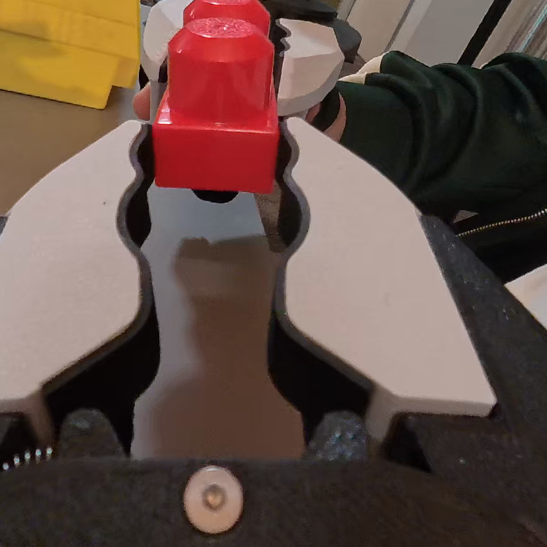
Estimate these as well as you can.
how far away is pixel column 221, row 108 from the camera in this shot
[cm] Answer: The distance from the camera to pixel column 221, row 108 is 11.5 centimeters.
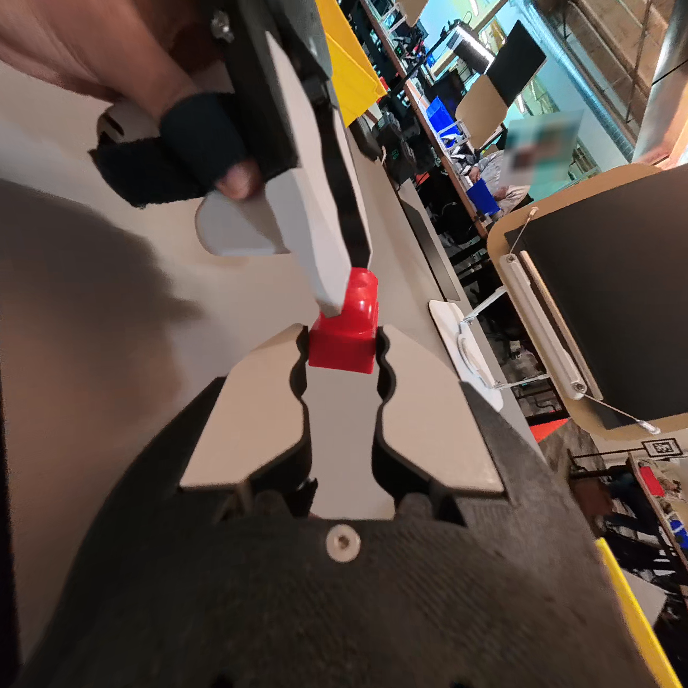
how far away is the brick at pixel column 344, row 335 from the camera in this shot
[cm] Answer: The distance from the camera to the brick at pixel column 344, row 335 is 12.9 centimeters.
